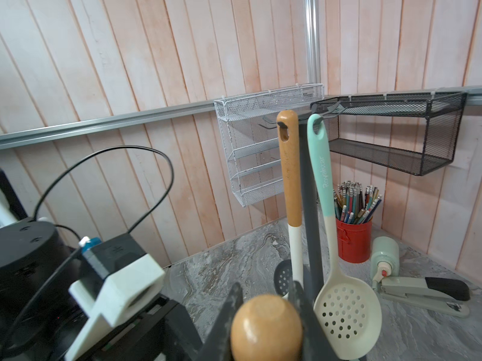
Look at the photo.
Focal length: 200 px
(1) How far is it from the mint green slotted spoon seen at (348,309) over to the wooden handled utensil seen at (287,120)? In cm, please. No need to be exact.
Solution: 28 cm
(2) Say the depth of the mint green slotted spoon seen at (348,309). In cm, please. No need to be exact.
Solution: 30 cm
